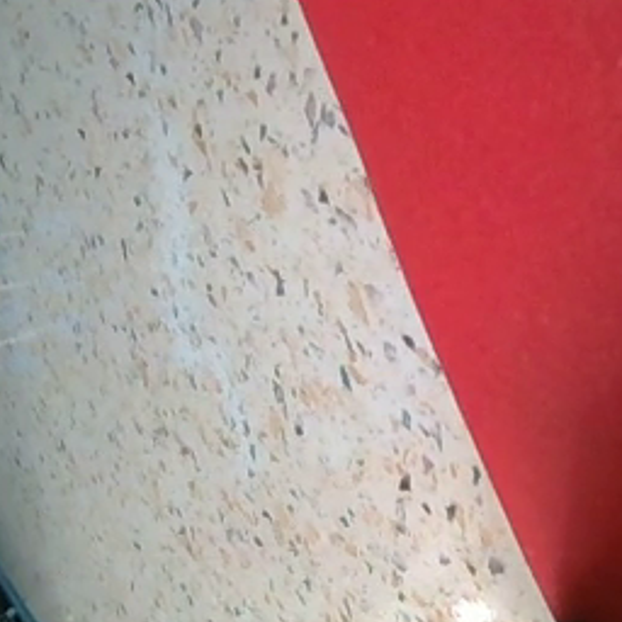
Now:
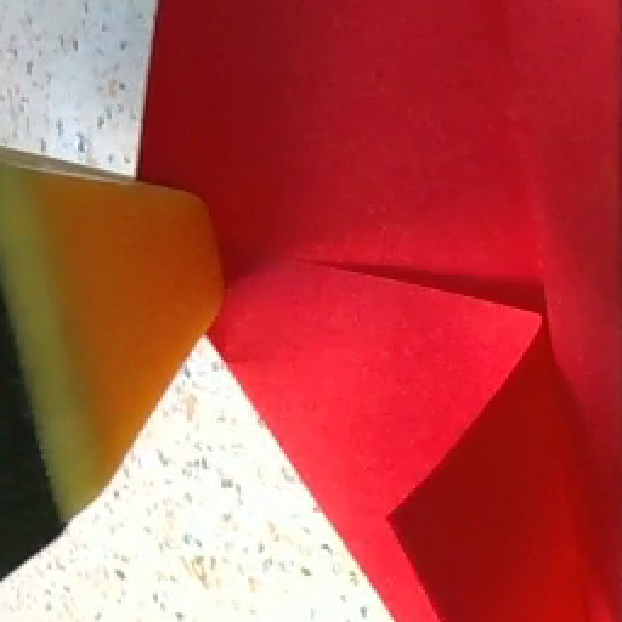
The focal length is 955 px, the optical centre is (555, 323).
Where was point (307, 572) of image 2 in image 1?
[258, 541]
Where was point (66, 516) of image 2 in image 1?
moved
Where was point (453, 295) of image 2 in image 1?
moved
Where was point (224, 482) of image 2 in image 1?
[182, 449]
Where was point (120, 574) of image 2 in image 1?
[136, 545]
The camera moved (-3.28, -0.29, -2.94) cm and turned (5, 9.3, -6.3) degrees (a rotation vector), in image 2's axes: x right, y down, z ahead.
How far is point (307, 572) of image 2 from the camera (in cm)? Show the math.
In image 1: (258, 541)
Lens distortion: small
With the camera's turn undone = (258, 541) rotated by (-5, -9.3, 6.3) degrees = (38, 603)
Parallax in x = 38 − 307 = -269 px
Pixels from centre = 38 − 555 = -517 px
Depth = (focal length × move right − pixels from centre × move ahead) / parallax = (955 × (-3.28) − (-517) × (-2.94)) / (-269) = (-3132.4 − 1519.98) / (-269) = -4652.38 / (-269) = 17.3 cm
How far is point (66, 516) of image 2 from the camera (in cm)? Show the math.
In image 1: it moved, so can't triangulate
Depth by eye ≈ 9.2 cm
